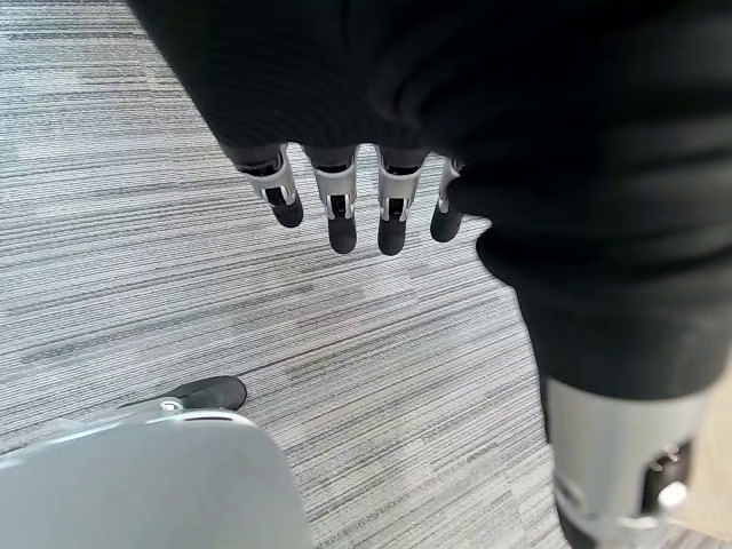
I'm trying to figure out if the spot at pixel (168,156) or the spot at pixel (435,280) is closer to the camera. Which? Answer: The spot at pixel (168,156) is closest.
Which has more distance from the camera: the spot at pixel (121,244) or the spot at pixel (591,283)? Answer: The spot at pixel (121,244) is deeper.
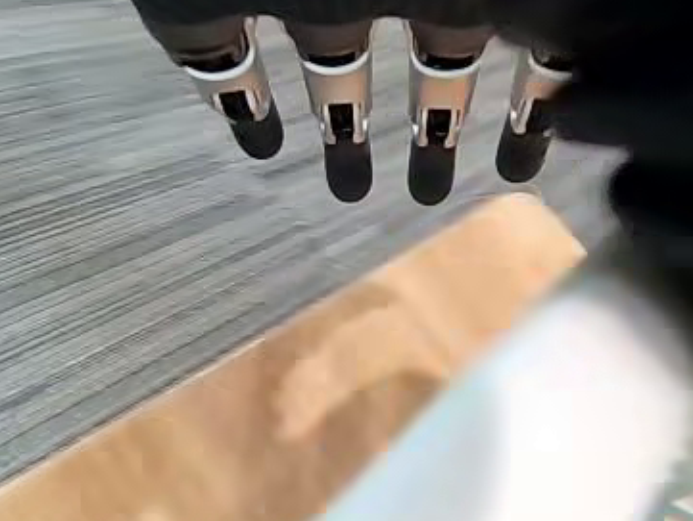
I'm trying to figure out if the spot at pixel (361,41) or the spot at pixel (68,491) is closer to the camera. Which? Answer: The spot at pixel (361,41) is closest.
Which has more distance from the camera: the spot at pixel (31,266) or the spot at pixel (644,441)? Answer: The spot at pixel (31,266) is deeper.
